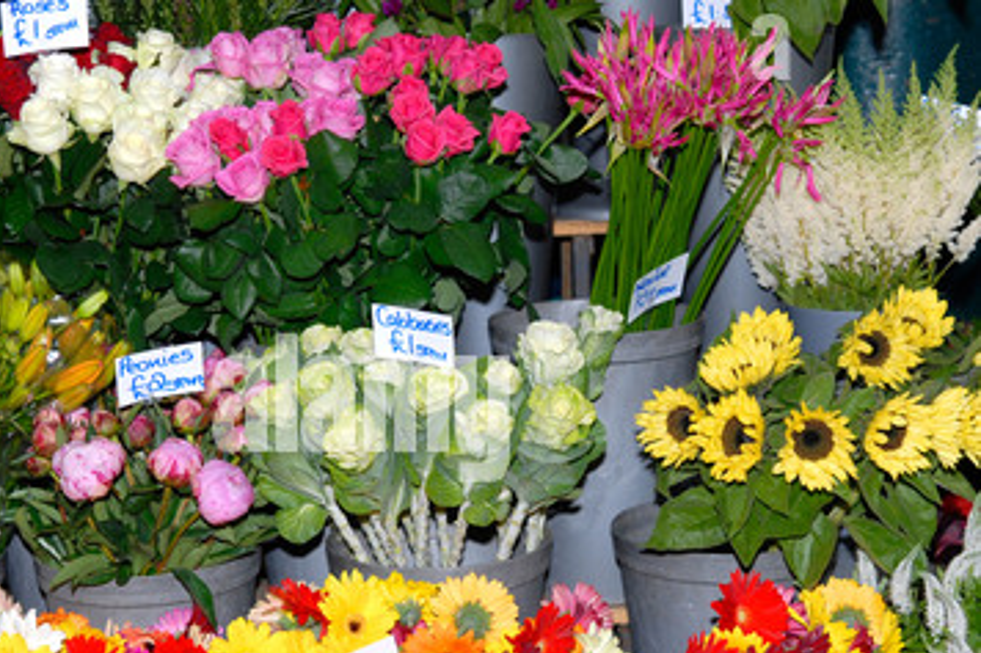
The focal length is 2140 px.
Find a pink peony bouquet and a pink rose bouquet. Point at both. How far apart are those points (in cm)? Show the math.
Pink peony bouquet: at (141, 483), depth ≈ 207.0 cm
Pink rose bouquet: at (354, 183), depth ≈ 207.6 cm
Offset across the image ≈ 35.6 cm
Depth offset = 207.6 - 207.0 = 0.6 cm
Straight-line distance = √(offset across the image² + depth offset²) = √(35.6² + 0.6²) = 35.6 cm
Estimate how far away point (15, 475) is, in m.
2.129
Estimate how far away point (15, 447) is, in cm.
211.1
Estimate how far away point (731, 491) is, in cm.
197.6
